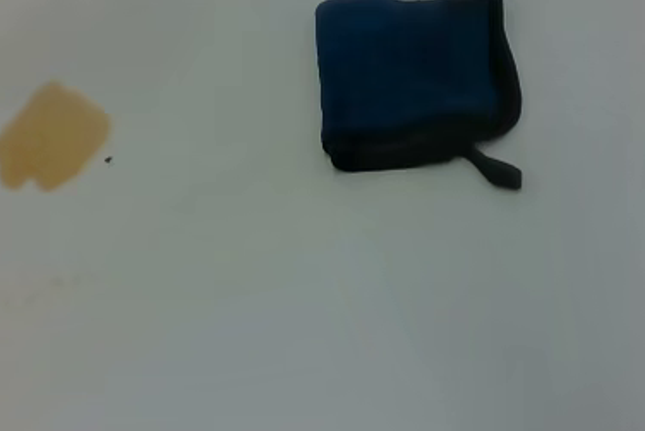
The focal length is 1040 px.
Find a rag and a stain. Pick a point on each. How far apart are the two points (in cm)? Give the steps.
Rag: pixel (414, 76), depth: about 58.3 cm
Stain: pixel (52, 139), depth: about 60.3 cm
Difference across the image: about 21.0 cm
Depth difference = 60.3 - 58.3 = 2.0 cm
Straight-line distance = sqrt(difference across the image^2 + depth difference^2) = sqrt(21.0^2 + 2.0^2) = 21.1 cm
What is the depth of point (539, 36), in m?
0.60
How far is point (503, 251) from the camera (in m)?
0.53
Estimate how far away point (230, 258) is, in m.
0.55
